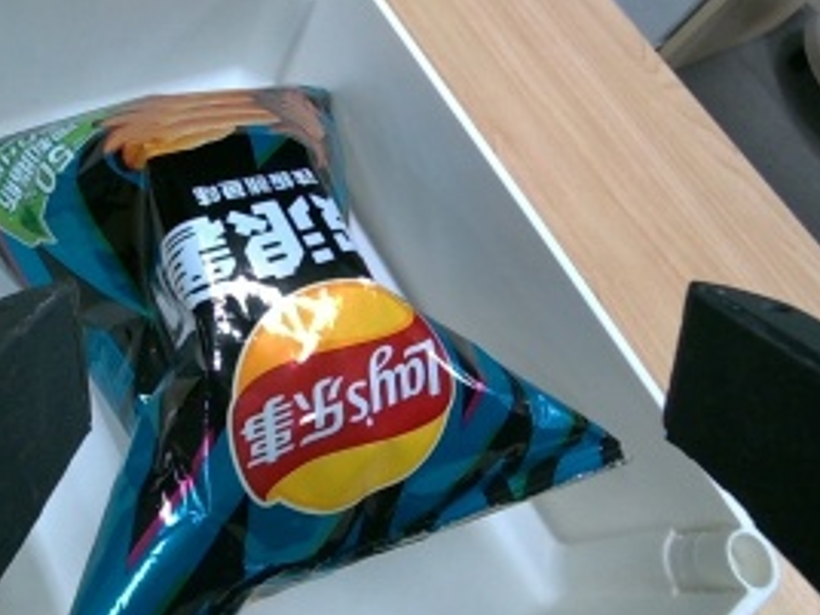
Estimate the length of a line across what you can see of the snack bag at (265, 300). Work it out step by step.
Physical span ≈ 14.3 cm
Opposite edges: (198, 95), (351, 560)
Span in the image = √((351 − 198)² + (560 − 95)²) = 490 px
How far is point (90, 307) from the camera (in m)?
0.219
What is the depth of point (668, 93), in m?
0.432
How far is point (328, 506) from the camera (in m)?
0.157
